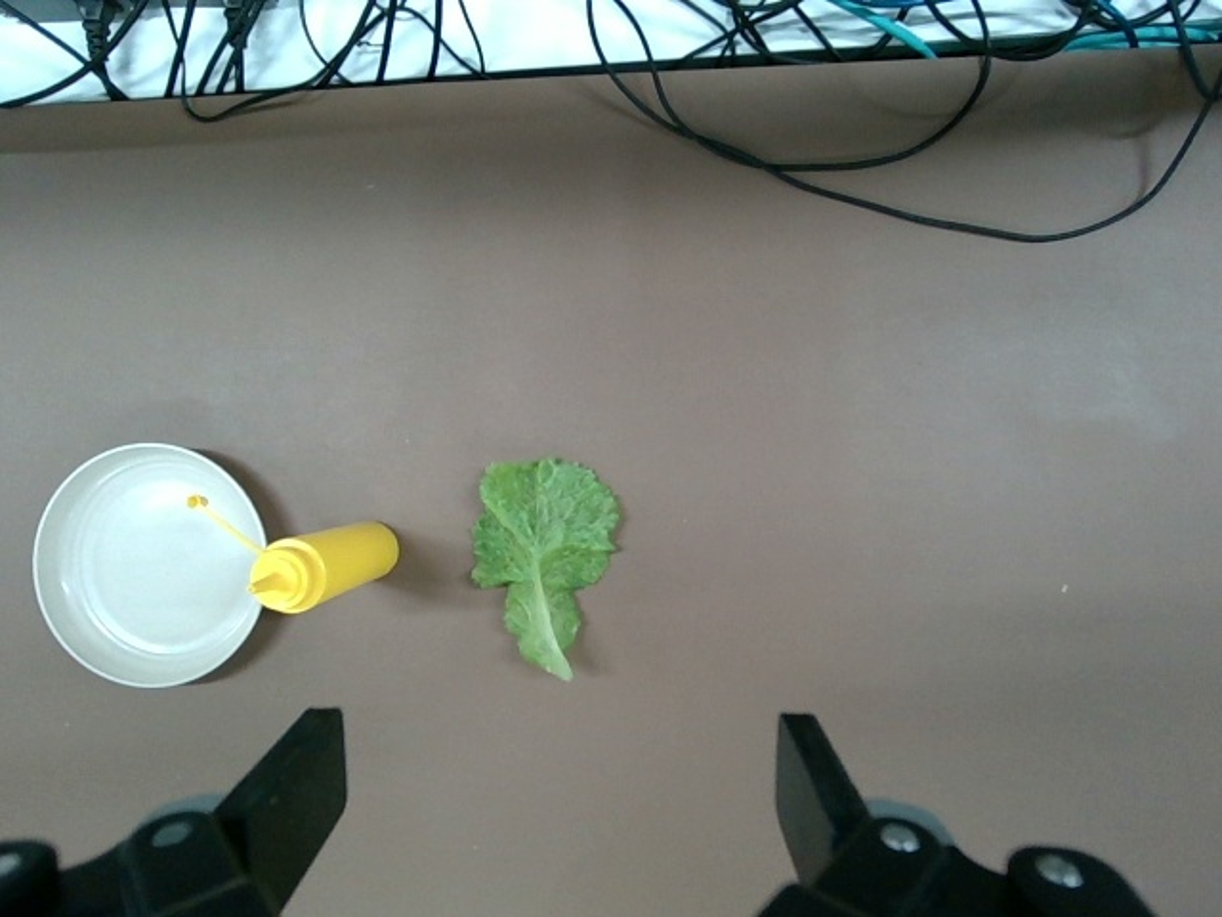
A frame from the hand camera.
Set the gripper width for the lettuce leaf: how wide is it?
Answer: 10.3 cm
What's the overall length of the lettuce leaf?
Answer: 15.7 cm
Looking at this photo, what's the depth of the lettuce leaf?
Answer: 57.4 cm
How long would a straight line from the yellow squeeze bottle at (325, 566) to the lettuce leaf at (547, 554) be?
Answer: 16.7 cm
